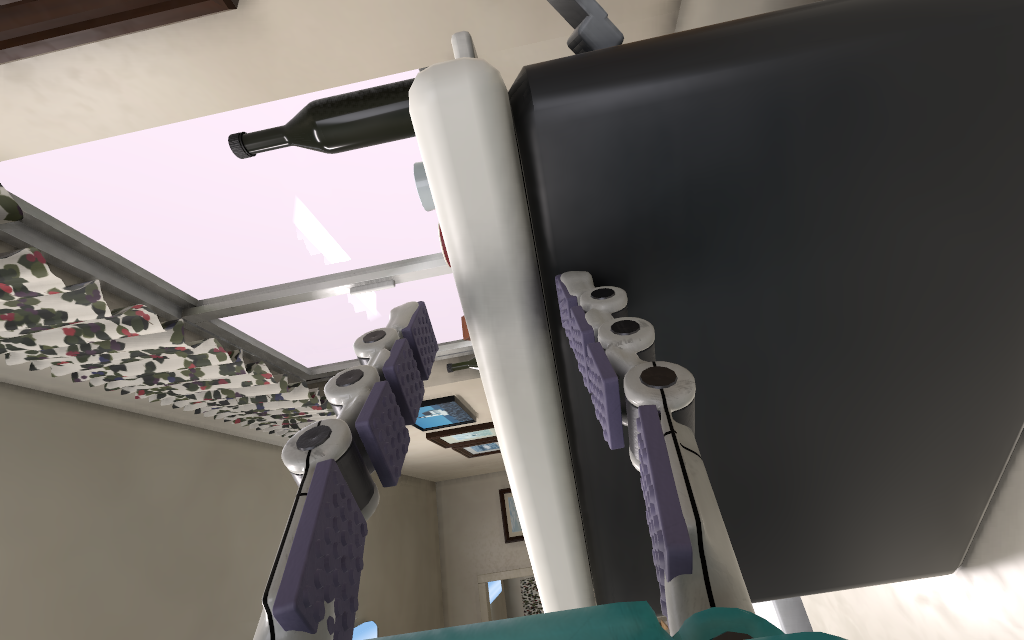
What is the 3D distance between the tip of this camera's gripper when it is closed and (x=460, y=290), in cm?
2.6

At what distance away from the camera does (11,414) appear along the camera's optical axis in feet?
3.50

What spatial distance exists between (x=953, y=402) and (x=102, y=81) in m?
0.78

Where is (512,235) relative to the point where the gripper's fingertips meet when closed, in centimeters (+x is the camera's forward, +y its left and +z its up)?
(0.1, -0.6, 3.6)

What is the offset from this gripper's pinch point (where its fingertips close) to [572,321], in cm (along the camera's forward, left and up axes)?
(-2.2, -2.5, 0.5)

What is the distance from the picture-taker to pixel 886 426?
202 mm

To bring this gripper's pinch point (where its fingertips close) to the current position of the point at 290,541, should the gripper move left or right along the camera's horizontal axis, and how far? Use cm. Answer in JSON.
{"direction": "left", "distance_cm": 3.2}

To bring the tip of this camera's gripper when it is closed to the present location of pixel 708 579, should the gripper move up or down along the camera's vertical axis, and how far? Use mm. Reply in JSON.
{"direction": "down", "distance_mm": 32}

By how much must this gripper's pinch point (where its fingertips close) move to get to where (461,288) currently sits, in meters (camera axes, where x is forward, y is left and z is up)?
(0.013, 0.013, 0.018)

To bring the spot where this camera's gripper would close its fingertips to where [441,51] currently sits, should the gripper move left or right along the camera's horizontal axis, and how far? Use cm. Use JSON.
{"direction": "left", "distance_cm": 7.7}

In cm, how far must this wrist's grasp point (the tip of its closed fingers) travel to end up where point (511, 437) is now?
6.5

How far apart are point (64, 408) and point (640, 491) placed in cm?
166.2

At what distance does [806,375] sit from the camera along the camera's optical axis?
0.19m

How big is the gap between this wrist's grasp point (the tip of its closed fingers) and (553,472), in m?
0.09

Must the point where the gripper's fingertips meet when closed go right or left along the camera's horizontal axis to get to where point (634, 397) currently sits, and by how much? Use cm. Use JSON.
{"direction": "right", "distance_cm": 3.2}

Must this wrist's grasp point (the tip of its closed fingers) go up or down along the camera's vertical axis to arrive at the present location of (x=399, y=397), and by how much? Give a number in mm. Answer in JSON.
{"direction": "down", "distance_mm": 18}

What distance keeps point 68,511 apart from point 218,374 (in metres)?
0.69

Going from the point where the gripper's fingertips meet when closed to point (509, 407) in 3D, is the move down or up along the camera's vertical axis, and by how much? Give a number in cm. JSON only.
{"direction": "down", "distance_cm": 3.3}

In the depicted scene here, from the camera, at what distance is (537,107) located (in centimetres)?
13.7

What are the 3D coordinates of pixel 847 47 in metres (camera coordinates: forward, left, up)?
(0.132, -0.106, 0.086)
